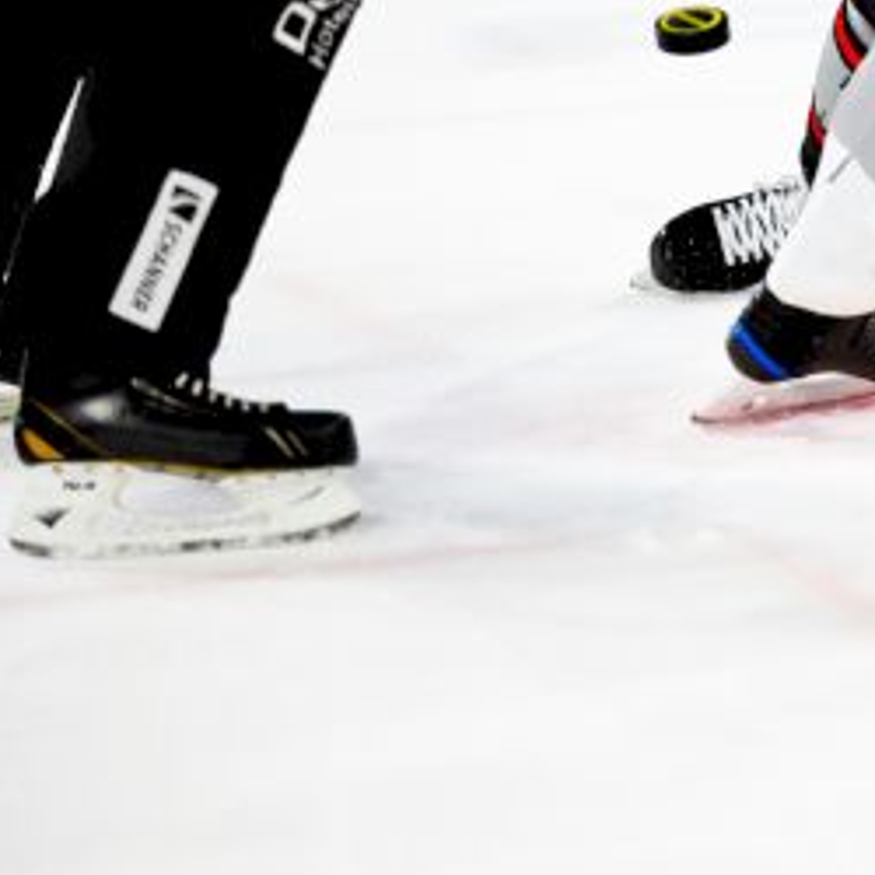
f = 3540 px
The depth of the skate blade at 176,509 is 3.148 m.
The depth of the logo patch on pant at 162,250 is 3.053 m.
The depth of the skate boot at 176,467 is 3.110 m.
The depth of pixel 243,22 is 3.042 m.
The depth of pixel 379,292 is 4.030 m.
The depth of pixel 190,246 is 3.064 m.
